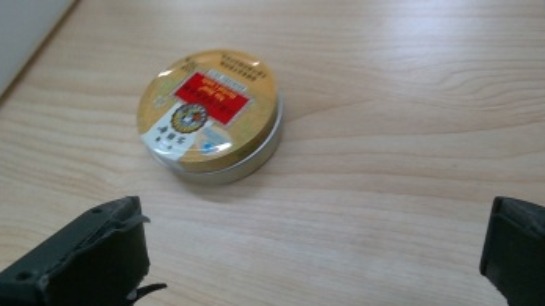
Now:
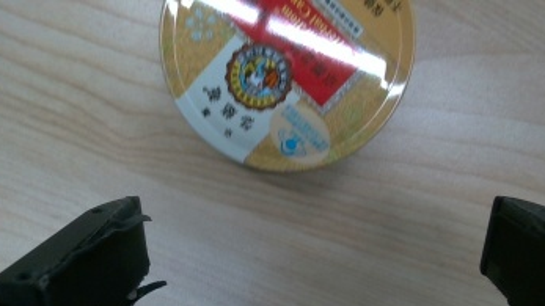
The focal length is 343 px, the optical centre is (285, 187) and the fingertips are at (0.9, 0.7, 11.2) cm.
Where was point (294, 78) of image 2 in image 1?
[209, 114]
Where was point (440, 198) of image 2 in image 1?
[338, 192]
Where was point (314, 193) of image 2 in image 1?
[240, 202]
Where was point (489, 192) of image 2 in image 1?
[375, 182]
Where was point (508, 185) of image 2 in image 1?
[388, 175]
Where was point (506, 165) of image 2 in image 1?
[382, 162]
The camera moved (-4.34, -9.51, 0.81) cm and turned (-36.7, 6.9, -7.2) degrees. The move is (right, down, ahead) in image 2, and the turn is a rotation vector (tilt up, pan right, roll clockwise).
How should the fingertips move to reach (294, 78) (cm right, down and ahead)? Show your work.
Same point in image 1: (209, 114)
Lens distortion: small
With the camera's turn undone = (209, 114) rotated by (36.7, -6.9, 7.2) degrees = (146, -238)
Shift in y = -238 - 78 = -316 px
Pixels from centre = -238 - 187 = -425 px
Depth = (focal length * move down - pixels from centre * move ahead) / shift = (343 * (-9.51) - (-425) * 0.81) / (-316) = (-3261.93 - (-344.25)) / (-316) = -2917.68 / (-316) = 9.2 cm
Right of the camera = (x - centre x) * depth / focal length = (294 - 285) * 9.2 / 343 = 0.2 cm
Down from the camera = (y - centre y) * depth / focal length = (78 - 187) * 9.2 / 343 = -2.9 cm
From the fingertips = (right, down, depth) - fingertips = (0.2, -2.9, 9.2) - (0.9, 0.7, 11.2) = (-0.7, -3.6, -2.0) cm
Between the fingers? no
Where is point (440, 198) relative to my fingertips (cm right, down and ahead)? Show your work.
Same point in image 1: (338, 192)
Lens distortion: small
With the camera's turn undone = (338, 192) rotated by (36.7, -6.9, 7.2) degrees = (317, -53)
Shift in y = -53 - 198 = -251 px
Pixels from centre = -53 - 187 = -240 px
Depth = (focal length * move down - pixels from centre * move ahead) / shift = (343 * (-9.51) - (-240) * 0.81) / (-251) = (-3261.93 - (-194.4)) / (-251) = -3067.53 / (-251) = 12.2 cm
Right of the camera = (x - centre x) * depth / focal length = (440 - 285) * 12.2 / 343 = 5.5 cm
Down from the camera = (y - centre y) * depth / focal length = (198 - 187) * 12.2 / 343 = 0.4 cm
From the fingertips = (right, down, depth) - fingertips = (5.5, 0.4, 12.2) - (0.9, 0.7, 11.2) = (4.6, -0.3, 1.0) cm
Between the fingers? maybe
